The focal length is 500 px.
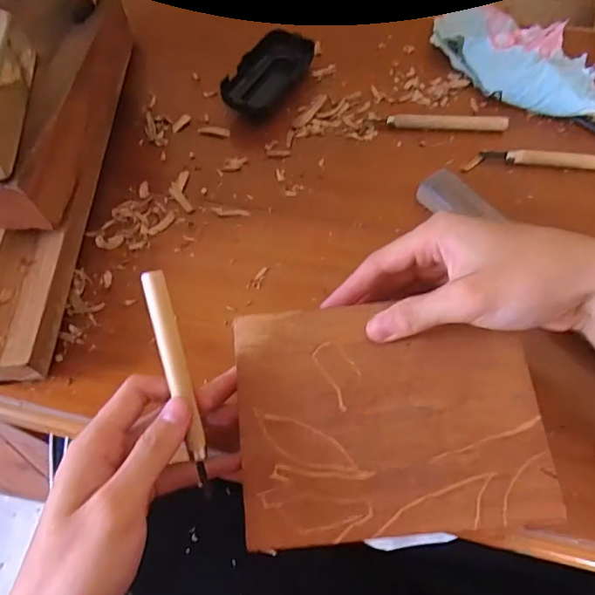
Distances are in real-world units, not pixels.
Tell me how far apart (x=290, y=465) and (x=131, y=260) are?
21.3 centimetres

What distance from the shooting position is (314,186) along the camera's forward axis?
0.428m

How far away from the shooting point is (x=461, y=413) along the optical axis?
286mm

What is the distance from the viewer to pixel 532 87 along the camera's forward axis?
17.22 inches

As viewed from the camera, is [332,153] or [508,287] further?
[332,153]

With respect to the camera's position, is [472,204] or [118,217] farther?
[118,217]

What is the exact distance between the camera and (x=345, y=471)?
28.0 cm

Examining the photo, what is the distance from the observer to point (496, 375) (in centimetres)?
29.0

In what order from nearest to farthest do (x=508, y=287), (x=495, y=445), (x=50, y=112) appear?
(x=508, y=287), (x=495, y=445), (x=50, y=112)

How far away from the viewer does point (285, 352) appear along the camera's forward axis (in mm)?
298

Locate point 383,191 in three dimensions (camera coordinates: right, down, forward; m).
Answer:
(0.072, -0.089, 0.422)

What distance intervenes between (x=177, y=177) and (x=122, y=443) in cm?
24.9

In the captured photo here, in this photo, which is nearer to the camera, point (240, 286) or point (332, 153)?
point (240, 286)

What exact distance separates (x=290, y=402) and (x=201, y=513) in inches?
6.09

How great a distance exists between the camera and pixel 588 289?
0.251 m

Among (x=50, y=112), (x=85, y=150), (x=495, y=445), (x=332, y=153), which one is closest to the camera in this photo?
(x=495, y=445)

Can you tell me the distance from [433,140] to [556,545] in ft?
1.060

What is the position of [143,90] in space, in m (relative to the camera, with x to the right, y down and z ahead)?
(-0.152, -0.204, 0.494)

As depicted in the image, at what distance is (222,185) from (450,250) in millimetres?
225

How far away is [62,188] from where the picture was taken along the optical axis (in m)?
0.362

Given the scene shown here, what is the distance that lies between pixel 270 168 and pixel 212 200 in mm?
59

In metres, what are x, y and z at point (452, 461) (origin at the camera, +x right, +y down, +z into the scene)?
(0.086, 0.091, 0.279)

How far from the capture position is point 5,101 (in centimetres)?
32.6
